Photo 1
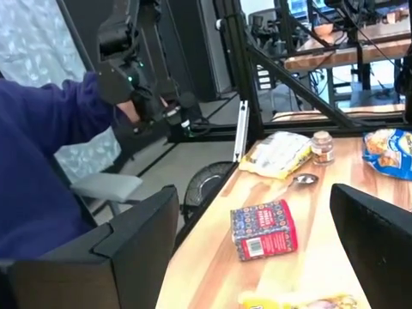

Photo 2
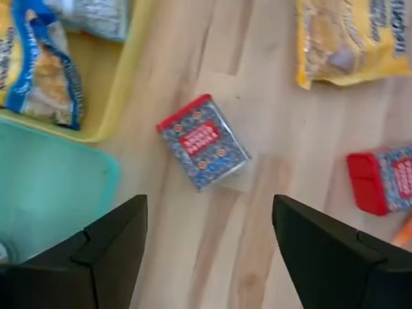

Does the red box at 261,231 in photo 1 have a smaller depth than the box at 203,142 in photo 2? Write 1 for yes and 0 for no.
0
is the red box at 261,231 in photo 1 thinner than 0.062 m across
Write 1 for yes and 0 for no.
0
